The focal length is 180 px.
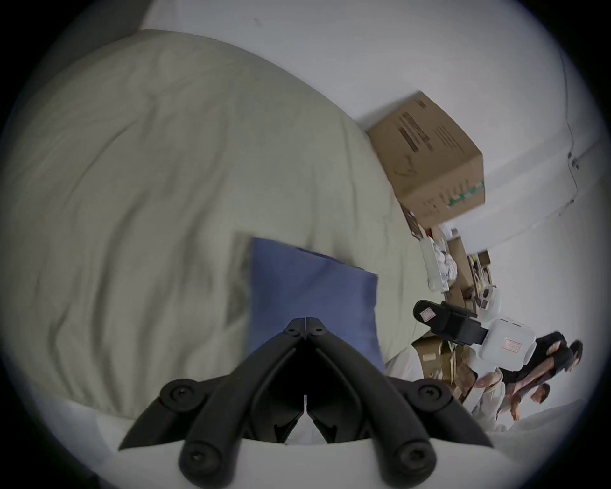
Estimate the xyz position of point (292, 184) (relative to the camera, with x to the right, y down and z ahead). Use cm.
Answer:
(-2.4, -11.0, 31.6)

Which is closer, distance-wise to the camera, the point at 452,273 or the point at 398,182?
the point at 398,182

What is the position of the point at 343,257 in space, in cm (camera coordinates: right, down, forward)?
(7.1, 2.3, 33.3)

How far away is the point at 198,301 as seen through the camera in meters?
0.157

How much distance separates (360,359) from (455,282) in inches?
72.04

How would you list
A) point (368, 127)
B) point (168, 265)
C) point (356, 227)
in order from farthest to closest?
point (368, 127) → point (356, 227) → point (168, 265)

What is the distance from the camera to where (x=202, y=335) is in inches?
5.81

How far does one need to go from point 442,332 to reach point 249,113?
55.0 cm

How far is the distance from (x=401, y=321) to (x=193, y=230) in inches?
19.55

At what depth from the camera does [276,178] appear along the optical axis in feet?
0.968

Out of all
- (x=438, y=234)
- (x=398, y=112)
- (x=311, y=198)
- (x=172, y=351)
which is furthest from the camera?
(x=438, y=234)

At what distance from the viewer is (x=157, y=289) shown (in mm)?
134

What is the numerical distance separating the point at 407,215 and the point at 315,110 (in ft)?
2.138

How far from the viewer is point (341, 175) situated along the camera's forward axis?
0.462 metres

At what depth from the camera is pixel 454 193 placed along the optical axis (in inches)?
28.03

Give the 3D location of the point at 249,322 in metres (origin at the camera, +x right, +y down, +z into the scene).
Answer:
(-0.063, 0.086, 0.184)

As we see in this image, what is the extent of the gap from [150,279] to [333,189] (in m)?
0.383

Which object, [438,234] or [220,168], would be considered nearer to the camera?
[220,168]

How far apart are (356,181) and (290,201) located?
1.003 ft

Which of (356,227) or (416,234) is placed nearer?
(356,227)

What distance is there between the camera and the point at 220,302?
172 mm

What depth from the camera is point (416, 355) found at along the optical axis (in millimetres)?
396

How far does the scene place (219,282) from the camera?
17.9 centimetres
